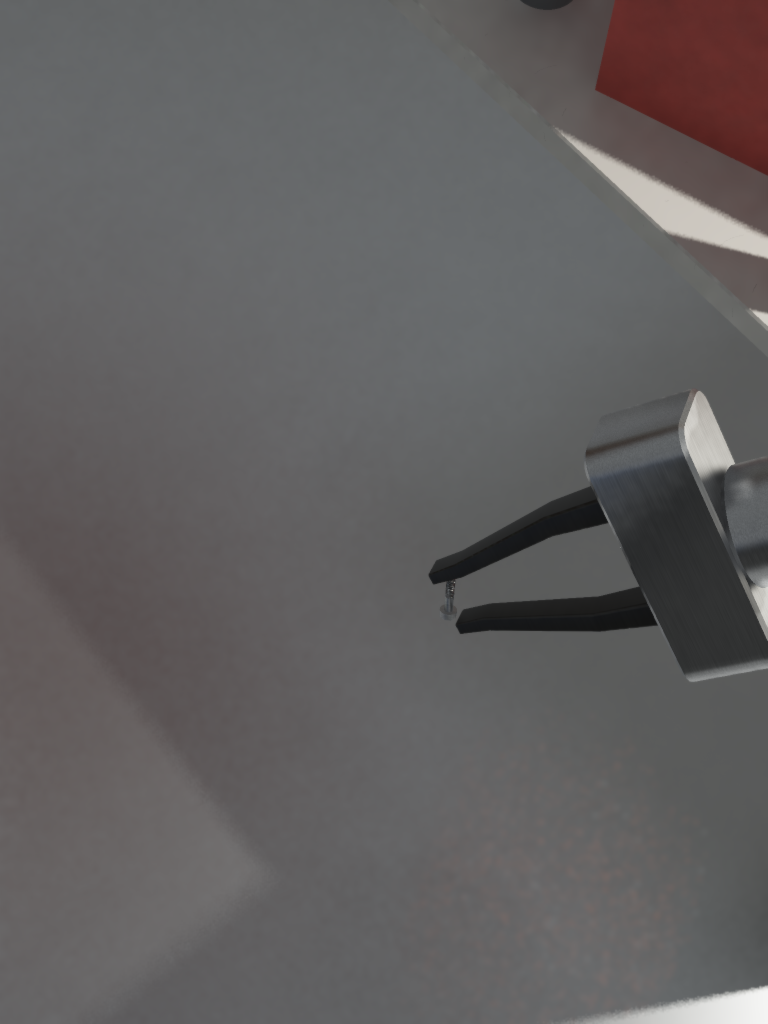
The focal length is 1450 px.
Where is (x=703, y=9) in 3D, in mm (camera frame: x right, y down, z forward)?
(232, -365, 1051)

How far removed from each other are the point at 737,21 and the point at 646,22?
0.077 m

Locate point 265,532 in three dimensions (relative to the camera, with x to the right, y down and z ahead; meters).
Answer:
(-0.142, 0.025, 1.731)

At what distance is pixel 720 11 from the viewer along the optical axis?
3.422 feet

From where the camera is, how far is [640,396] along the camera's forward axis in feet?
5.966

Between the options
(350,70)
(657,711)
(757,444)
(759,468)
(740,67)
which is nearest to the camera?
(759,468)

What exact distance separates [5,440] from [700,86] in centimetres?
99.9

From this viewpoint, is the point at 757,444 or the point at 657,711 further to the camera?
the point at 757,444

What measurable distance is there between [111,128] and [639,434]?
147.4 cm

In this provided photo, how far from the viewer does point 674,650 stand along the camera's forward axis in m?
0.720

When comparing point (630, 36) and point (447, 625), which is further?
point (447, 625)

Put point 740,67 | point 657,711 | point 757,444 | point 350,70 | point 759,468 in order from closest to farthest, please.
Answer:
point 759,468 → point 740,67 → point 657,711 → point 757,444 → point 350,70

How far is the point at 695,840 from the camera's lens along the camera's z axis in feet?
5.211

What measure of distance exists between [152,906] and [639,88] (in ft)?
3.175

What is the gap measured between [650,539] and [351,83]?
1.470 metres

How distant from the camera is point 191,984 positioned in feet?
4.973

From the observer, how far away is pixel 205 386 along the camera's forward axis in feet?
5.946

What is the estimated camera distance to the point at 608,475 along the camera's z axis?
2.229 feet

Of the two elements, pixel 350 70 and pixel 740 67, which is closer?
pixel 740 67

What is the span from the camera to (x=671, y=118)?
115.9cm

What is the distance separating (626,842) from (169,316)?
86.0 centimetres

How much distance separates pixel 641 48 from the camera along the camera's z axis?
43.94 inches

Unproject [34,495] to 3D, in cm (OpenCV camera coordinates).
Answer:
(-42.2, -2.0, 174.6)
